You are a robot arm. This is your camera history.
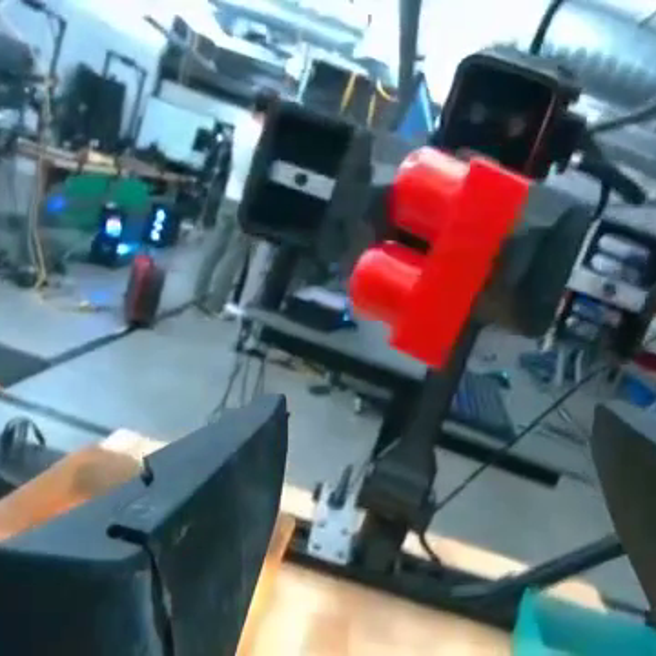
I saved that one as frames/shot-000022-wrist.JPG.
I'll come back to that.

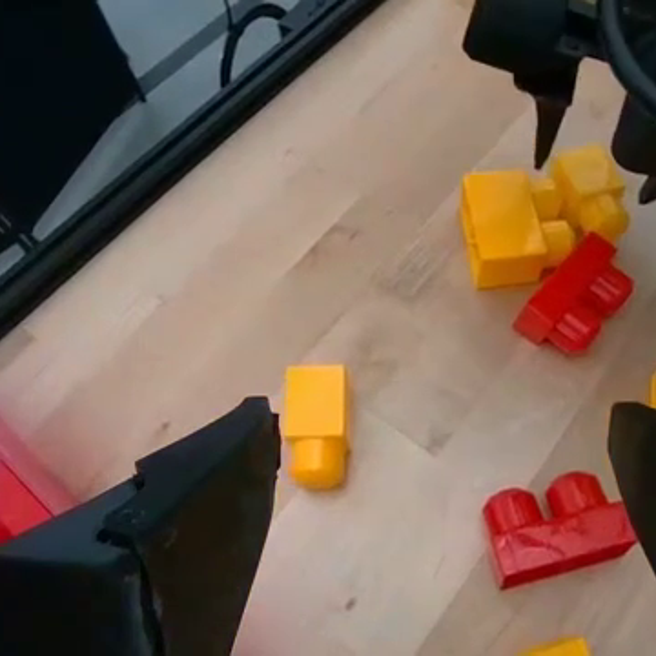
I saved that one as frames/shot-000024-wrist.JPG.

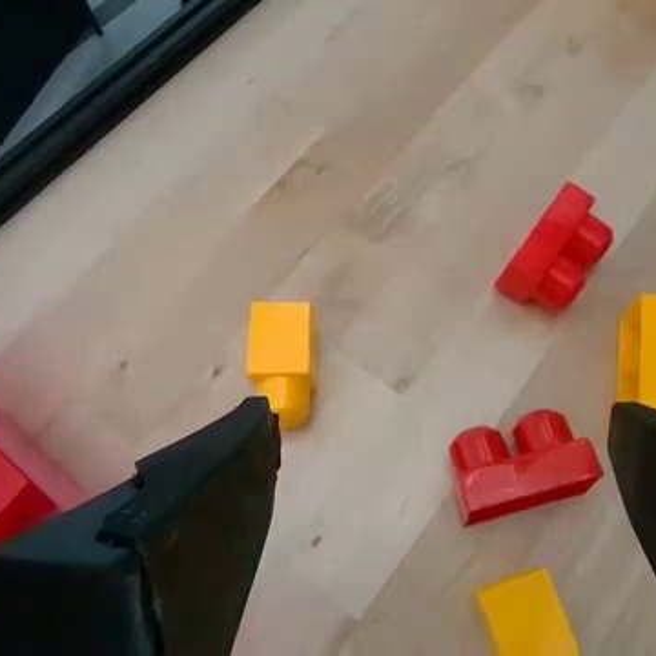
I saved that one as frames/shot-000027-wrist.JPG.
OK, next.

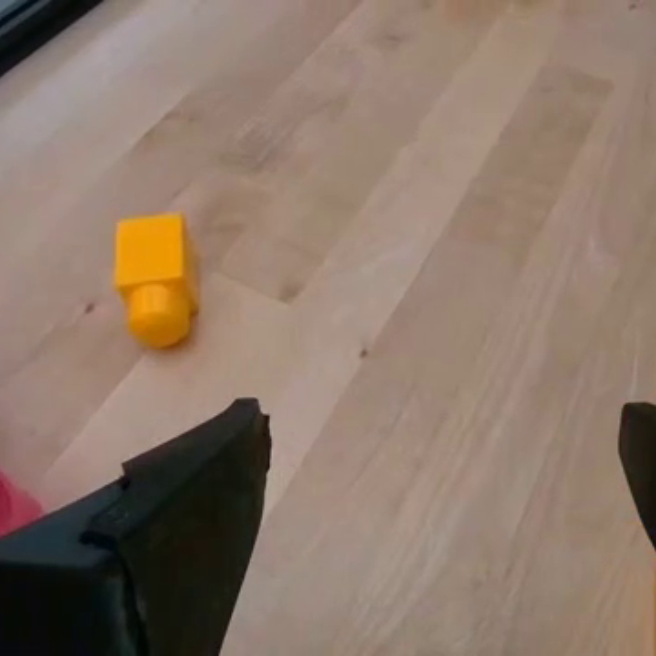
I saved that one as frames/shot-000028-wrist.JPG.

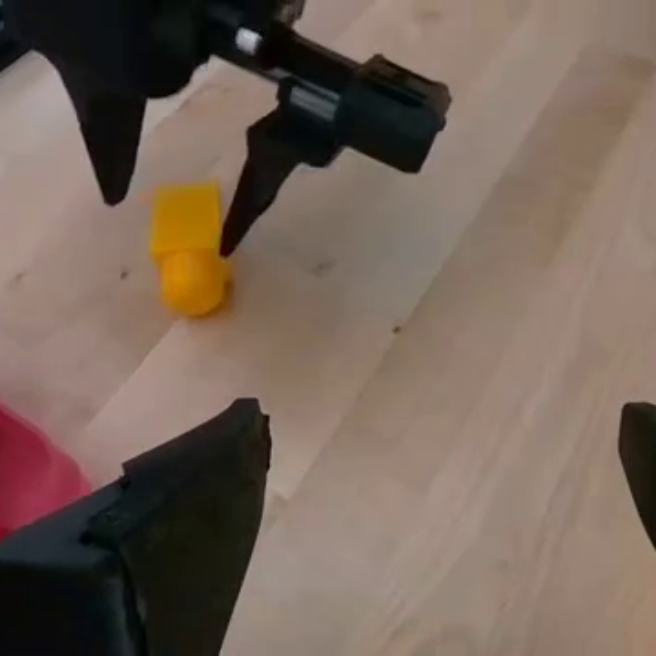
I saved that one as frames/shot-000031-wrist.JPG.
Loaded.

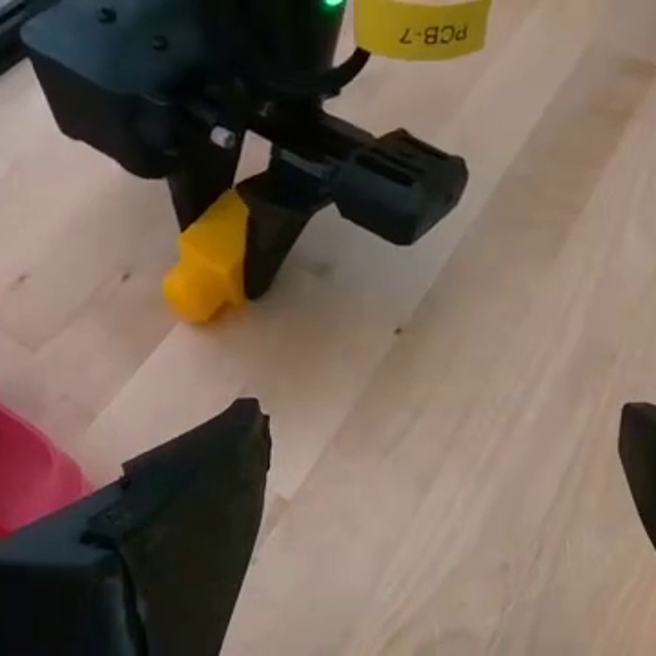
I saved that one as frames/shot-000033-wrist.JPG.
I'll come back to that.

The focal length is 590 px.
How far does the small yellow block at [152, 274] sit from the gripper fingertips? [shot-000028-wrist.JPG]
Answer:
20.4 cm
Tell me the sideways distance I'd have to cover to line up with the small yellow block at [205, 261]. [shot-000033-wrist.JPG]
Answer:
9.3 cm left
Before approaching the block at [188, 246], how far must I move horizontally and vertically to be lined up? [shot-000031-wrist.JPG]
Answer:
10.1 cm left, 0.1 cm up
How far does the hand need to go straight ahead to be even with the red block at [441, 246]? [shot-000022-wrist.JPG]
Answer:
7.8 cm
